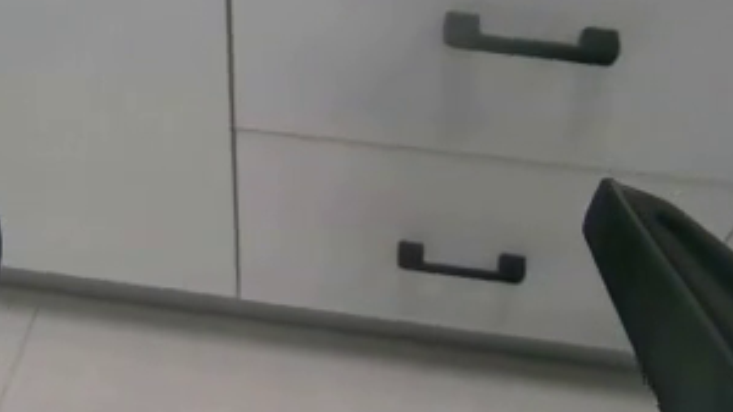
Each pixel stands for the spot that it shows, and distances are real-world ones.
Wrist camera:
> Report the point-to-point distance between the point at (432, 369) and the point at (283, 171).
about 0.313 m
> Report the point-to-point distance between the point at (305, 49) and the point at (96, 59).
about 0.140 m
> Report the point-to-point distance between the point at (534, 240) and the point at (575, 10).
about 0.204 m
> which is deeper the point at (305, 49) or the point at (432, 369)
the point at (432, 369)
> what is distance of the point at (96, 59) to the camera
about 0.510 m
